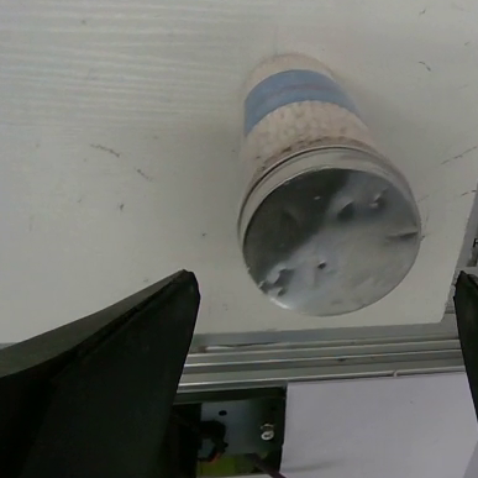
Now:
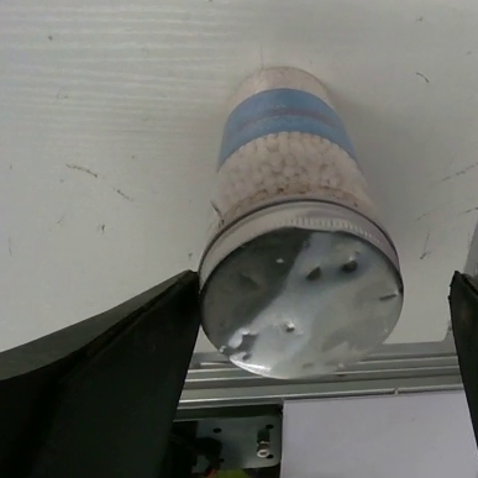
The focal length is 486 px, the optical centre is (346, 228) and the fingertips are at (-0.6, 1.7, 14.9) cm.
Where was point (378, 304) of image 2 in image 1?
[400, 242]
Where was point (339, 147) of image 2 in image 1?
[354, 115]
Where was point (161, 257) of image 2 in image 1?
[176, 237]
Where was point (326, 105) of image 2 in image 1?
[338, 85]
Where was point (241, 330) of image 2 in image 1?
[279, 265]
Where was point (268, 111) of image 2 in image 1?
[289, 87]
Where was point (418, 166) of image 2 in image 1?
[416, 149]
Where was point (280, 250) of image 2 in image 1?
[317, 188]
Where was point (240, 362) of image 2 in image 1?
[277, 298]
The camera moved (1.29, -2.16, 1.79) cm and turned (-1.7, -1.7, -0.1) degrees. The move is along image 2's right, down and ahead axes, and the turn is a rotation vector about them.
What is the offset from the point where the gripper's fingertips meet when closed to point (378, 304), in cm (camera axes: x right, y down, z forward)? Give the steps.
Match in image 1: (400, 242)
Lens distortion: small
Without the rotation = (400, 242) rotated by (1.7, 1.7, 0.1) degrees = (415, 228)
Shift in y = 228 - 304 = -76 px
Pixels from centre = 228 - 228 = 0 px
Depth = (focal length * move down - pixels from centre * move ahead) / shift = (486 * (-2.16) - 0 * 1.79) / (-76) = (-1049.76 - 0) / (-76) = -1049.76 / (-76) = 13.8 cm
Right of the camera = (x - centre x) * depth / focal length = (378 - 346) * 13.8 / 486 = 0.9 cm
Down from the camera = (y - centre y) * depth / focal length = (304 - 228) * 13.8 / 486 = 2.2 cm
Offset = (right, down, depth) - fingertips = (0.9, 2.2, 13.8) - (-0.6, 1.7, 14.9) = (1.5, 0.5, -1.1) cm
Between the fingers? yes
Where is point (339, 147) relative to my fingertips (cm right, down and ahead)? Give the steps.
Match in image 1: (354, 115)
Lens distortion: small
Without the rotation = (354, 115) rotated by (1.7, 1.7, 0.1) degrees = (369, 100)
Shift in y = 100 - 147 = -47 px
Pixels from centre = 100 - 228 = -128 px
Depth = (focal length * move down - pixels from centre * move ahead) / shift = (486 * (-2.16) - (-128) * 1.79) / (-47) = (-1049.76 - (-229.12)) / (-47) = -820.64 / (-47) = 17.5 cm
Right of the camera = (x - centre x) * depth / focal length = (339 - 346) * 17.5 / 486 = -0.3 cm
Down from the camera = (y - centre y) * depth / focal length = (147 - 228) * 17.5 / 486 = -2.9 cm
Offset = (right, down, depth) - fingertips = (-0.3, -2.9, 17.5) - (-0.6, 1.7, 14.9) = (0.3, -4.6, 2.6) cm
Between the fingers? no
